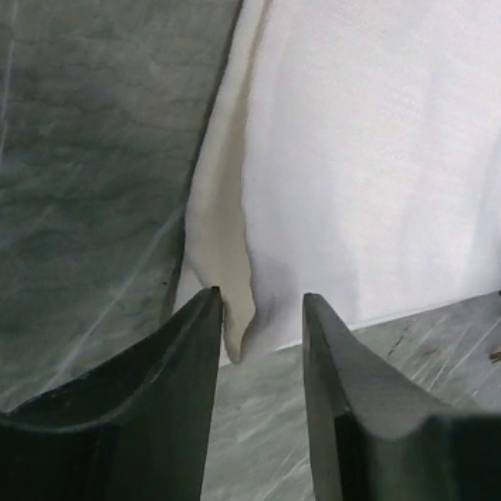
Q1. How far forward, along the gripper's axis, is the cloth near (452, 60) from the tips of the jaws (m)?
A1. Around 0.083 m to go.

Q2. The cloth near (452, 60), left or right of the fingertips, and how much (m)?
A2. About 0.062 m right, I think.

